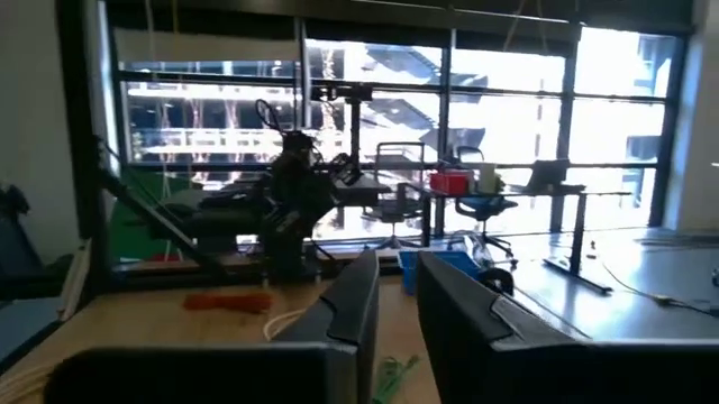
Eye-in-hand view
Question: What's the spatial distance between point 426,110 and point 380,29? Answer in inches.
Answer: Roughly 37.5 in

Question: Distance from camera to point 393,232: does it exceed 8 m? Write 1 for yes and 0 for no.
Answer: 0

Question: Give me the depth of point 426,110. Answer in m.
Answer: Roughly 3.961 m

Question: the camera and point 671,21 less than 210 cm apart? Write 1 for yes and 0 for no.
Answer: 0

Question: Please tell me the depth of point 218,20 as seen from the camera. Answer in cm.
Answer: Roughly 329.3 cm

